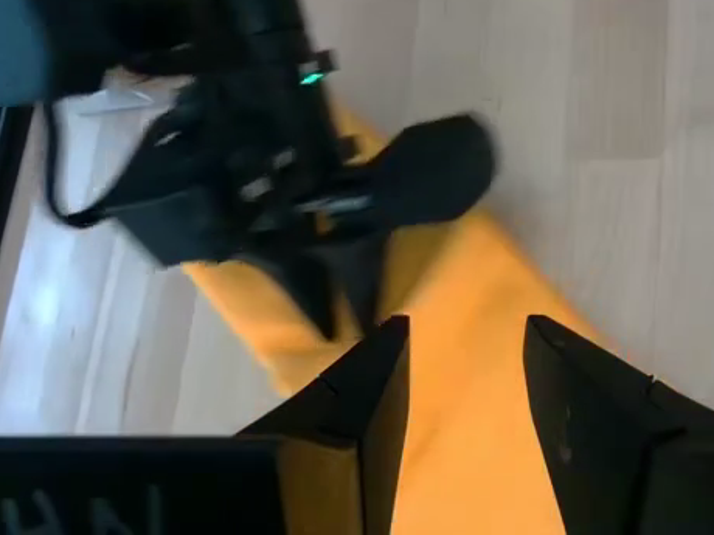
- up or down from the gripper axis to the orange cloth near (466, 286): down
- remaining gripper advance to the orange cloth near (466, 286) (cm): 14.2
